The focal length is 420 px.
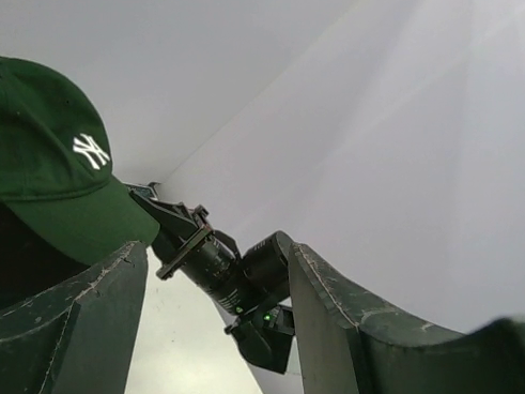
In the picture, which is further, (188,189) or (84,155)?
(188,189)

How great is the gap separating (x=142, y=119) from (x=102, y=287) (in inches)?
32.74

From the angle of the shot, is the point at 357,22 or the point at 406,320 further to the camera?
the point at 357,22

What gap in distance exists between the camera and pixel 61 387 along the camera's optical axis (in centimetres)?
7.5

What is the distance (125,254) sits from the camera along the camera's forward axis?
0.409 ft

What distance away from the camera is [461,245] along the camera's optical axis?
0.80m

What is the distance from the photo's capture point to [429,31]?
856 millimetres

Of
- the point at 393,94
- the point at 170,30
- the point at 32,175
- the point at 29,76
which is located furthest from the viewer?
the point at 393,94

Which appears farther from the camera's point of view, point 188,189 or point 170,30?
point 188,189

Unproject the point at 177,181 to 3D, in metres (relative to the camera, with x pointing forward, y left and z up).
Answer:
(1.115, 0.230, 0.041)

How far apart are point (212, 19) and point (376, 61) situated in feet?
1.18

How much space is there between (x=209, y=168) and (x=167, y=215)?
63.9 cm

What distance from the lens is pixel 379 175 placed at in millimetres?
876

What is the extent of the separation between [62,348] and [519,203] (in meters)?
0.84

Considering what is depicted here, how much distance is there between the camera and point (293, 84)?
984 millimetres

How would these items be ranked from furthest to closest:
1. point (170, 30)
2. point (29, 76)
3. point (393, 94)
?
1. point (393, 94)
2. point (170, 30)
3. point (29, 76)

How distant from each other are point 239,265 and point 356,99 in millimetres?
546

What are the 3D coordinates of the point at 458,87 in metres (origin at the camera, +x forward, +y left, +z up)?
(0.822, -0.369, 0.207)

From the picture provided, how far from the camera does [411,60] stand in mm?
865

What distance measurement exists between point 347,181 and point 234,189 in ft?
0.92

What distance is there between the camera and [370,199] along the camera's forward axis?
2.888 feet

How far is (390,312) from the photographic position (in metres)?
0.09

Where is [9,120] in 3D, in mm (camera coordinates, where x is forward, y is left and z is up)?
(335, 211, 64)
